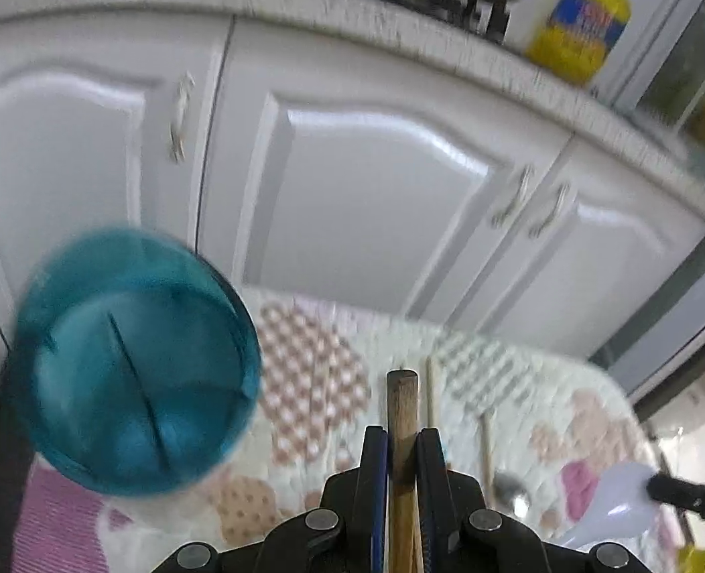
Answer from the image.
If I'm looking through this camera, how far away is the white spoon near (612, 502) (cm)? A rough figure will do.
approximately 20 cm
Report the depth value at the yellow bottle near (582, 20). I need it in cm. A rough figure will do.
approximately 68 cm
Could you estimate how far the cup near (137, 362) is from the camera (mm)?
approximately 201 mm
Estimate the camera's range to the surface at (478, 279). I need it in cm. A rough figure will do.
approximately 66 cm
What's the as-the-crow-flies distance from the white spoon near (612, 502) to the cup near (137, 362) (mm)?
approximately 300 mm
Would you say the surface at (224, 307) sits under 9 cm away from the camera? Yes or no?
no
